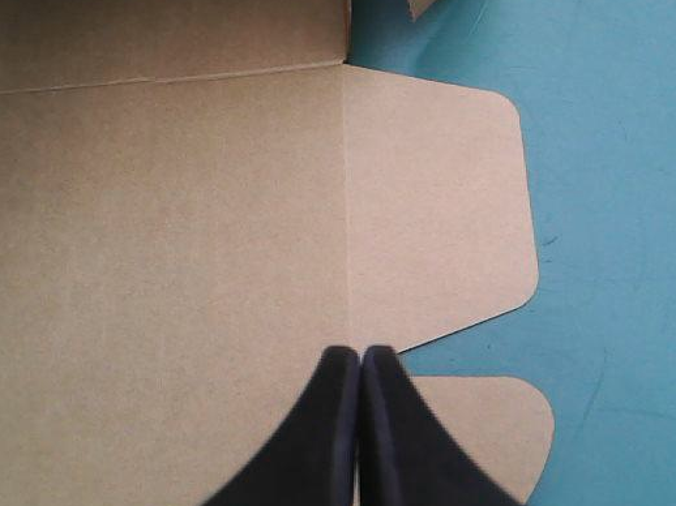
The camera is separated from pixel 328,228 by 343 millimeters.
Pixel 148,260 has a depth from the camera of 349 millimeters.
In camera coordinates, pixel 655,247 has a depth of 322 millimeters.
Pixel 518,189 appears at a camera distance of 339 millimeters.
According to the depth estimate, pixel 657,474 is 295 millimeters from the camera.
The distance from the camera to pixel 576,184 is 336 millimeters.
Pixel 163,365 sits 330 millimeters from the camera.
